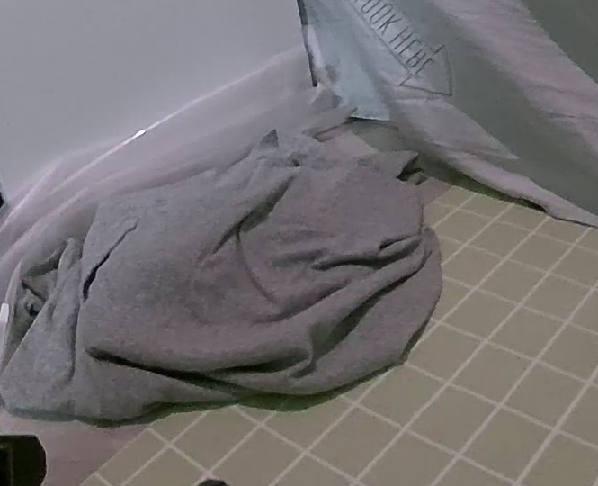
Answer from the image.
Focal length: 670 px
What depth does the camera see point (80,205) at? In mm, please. About 584 millimeters.
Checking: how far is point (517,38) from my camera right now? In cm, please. About 50.6 centimeters.
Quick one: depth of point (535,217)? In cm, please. About 53.9 centimeters.
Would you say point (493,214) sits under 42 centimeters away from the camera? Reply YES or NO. NO.
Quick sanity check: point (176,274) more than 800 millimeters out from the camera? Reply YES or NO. NO.
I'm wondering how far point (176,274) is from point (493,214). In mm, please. About 269 millimeters.
